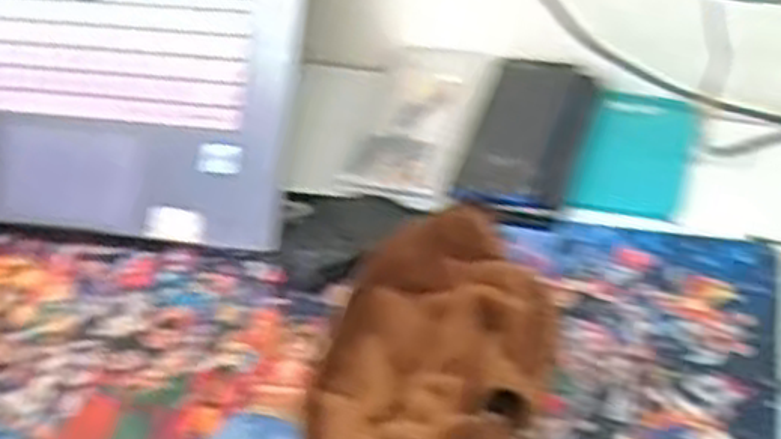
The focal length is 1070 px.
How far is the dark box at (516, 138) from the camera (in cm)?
89.0
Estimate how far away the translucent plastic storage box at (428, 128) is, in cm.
90.6
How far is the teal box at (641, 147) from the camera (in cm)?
87.7
